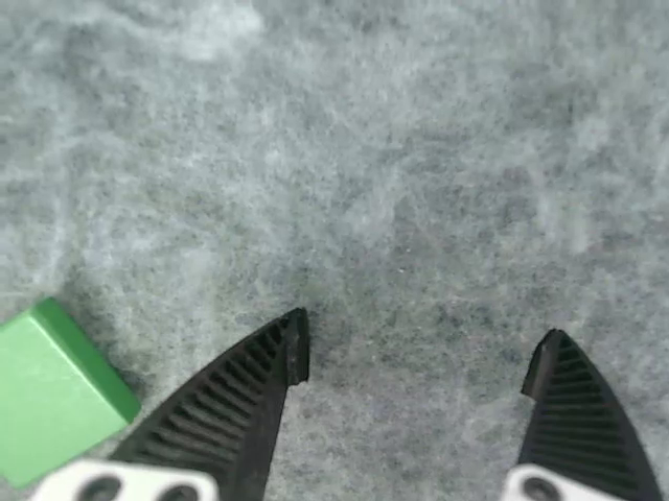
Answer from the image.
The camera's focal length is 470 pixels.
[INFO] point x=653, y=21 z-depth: 11.1 centimeters
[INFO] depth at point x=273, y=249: 11.8 centimeters
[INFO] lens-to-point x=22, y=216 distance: 11.2 centimeters
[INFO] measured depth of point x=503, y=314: 12.6 centimeters
